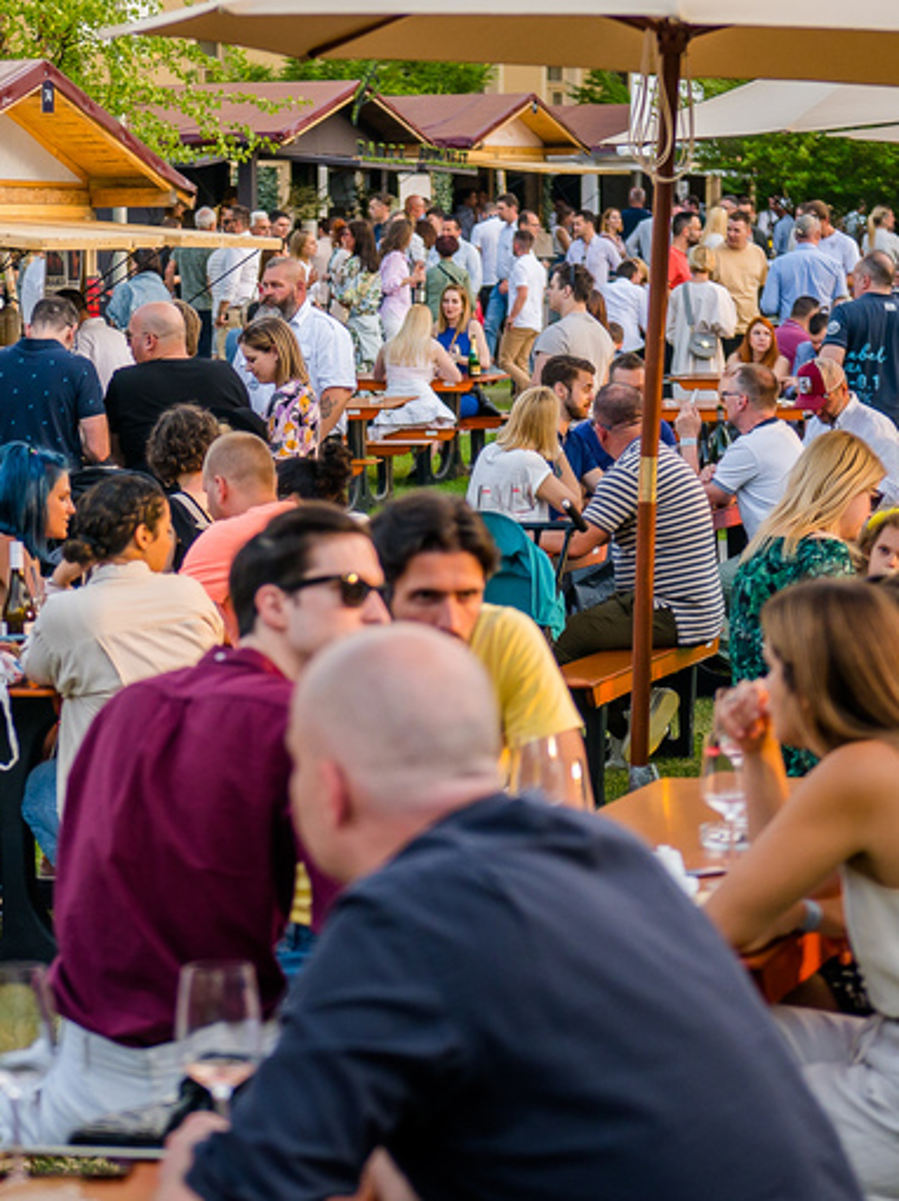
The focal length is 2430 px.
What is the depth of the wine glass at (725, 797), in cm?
480.1
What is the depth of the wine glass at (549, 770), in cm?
420.3
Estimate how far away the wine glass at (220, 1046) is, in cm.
293.9
